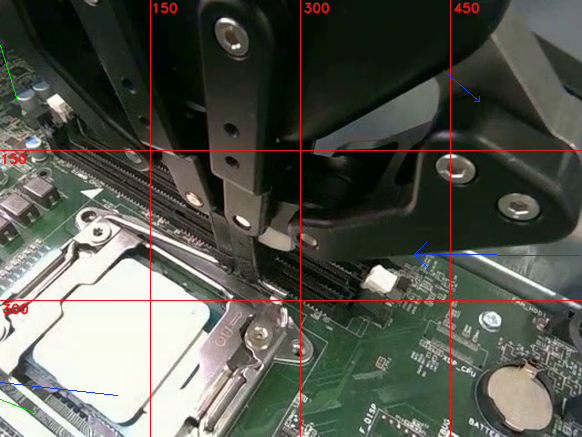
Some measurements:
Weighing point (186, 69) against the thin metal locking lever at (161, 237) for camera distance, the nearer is point (186, 69).
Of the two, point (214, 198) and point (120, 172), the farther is point (120, 172).
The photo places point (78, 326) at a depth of 13.3 cm.
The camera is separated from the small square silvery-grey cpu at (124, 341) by 13.1 cm.
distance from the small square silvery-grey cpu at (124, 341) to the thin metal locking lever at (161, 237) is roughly 4.3 cm
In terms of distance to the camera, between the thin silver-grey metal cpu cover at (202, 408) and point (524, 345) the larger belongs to point (524, 345).
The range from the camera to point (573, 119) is 7.3 cm.
